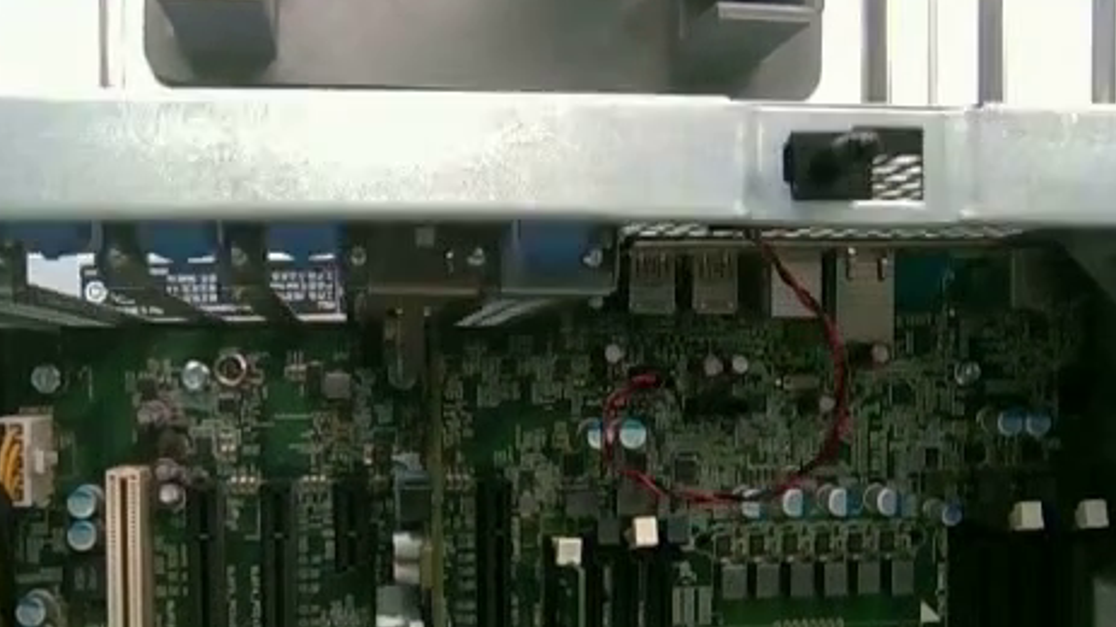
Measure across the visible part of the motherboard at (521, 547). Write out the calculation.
Physical size ≈ 27.4 cm
Edges: (18, 543), (949, 552)
Apparent size = √((949 − 18)² + (552 − 543)²) = 931 px
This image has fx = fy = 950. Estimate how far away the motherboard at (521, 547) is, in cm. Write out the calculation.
Depth = focal length × physical size / apparent size = 950 × 27.4 / 931 = 28.0 cm
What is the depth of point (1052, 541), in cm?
28.2
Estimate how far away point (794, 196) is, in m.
0.128
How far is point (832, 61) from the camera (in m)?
0.303
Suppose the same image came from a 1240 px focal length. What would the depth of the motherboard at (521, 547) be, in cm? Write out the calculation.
Depth = focal length × physical size / apparent size = 1240 × 27.4 / 931 = 36.5 cm
